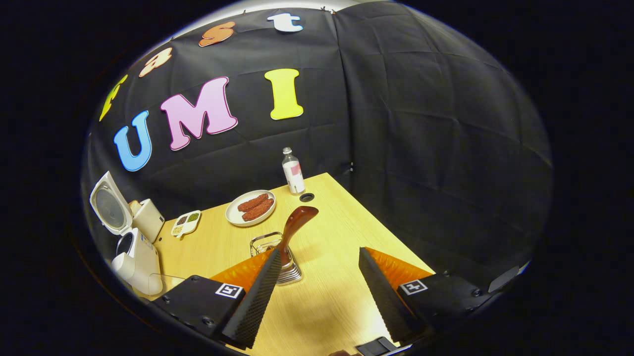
depth from camera for the surface at 224,286
[inches] Number only. Answer: 2.4
I'd like the distance from the camera to the table at 342,277. [inches] Number only. Answer: 10.4
am i right that the plate at 250,207 is further from camera than the surface at 396,163
Return a boolean. Answer: False
need distance the bottle at 293,171 to the surface at 378,139
[inches] Number only. Answer: 18.9
I'd like the distance from the camera to the bottle at 293,171. [inches] Number only. Answer: 21.2
